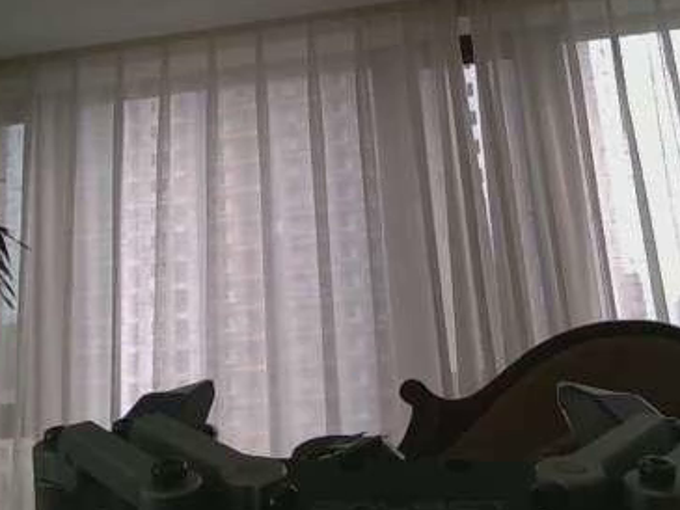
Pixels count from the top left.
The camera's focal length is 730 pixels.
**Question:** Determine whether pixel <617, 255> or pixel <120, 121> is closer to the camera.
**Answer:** pixel <617, 255>

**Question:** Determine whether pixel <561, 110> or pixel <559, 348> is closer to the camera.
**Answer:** pixel <559, 348>

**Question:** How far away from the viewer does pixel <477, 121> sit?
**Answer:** approx. 258 cm

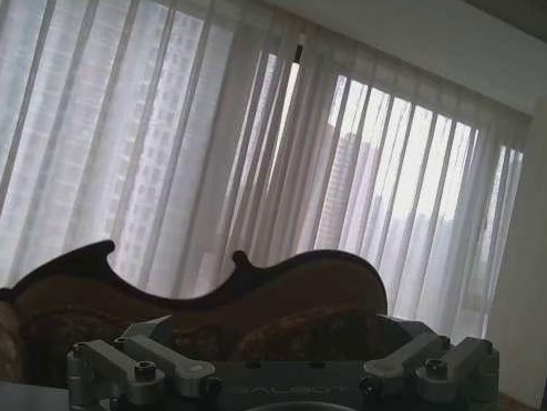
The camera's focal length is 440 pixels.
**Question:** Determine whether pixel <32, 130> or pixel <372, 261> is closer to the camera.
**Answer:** pixel <32, 130>

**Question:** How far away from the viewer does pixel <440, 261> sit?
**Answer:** approx. 303 cm

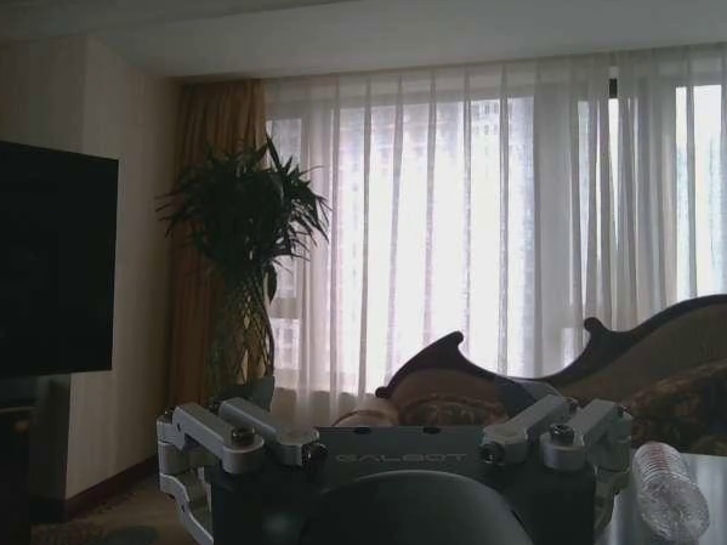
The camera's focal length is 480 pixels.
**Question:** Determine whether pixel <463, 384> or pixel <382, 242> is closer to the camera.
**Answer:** pixel <463, 384>

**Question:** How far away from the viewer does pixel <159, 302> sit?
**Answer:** approx. 275 cm

